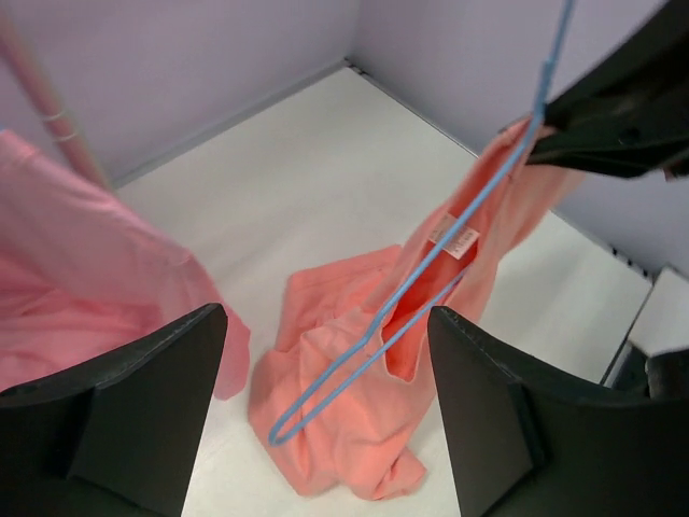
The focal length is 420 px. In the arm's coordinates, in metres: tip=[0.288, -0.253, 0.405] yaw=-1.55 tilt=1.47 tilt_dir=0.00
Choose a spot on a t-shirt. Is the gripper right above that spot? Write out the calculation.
T-shirt: at (355, 409)
Spot straight below the gripper: (282, 465)
Gap right in the picture ≈ 0.072 m
Gap up in the picture ≈ 0.051 m
Picture right, in the arm's axes = (cos(yaw), sin(yaw)) = (cos(-1.55), sin(-1.55)) = (0.021, -1.000)
Picture up, in the arm's axes = (-sin(yaw), cos(yaw)) = (1.000, 0.021)
Move = gap right * picture right + gap up * picture up = 0.072 * (0.021, -1.000) + 0.051 * (1.000, 0.021) = (0.053, -0.071) m
Goal = tip + move = (0.288, -0.253) + (0.053, -0.071) = (0.341, -0.324) m
Length of the move = sqrt(0.053^2 + (-0.071)^2) = 0.089 m
Lined up (within 0.02 m)? 0.089 >= 0.02, so no
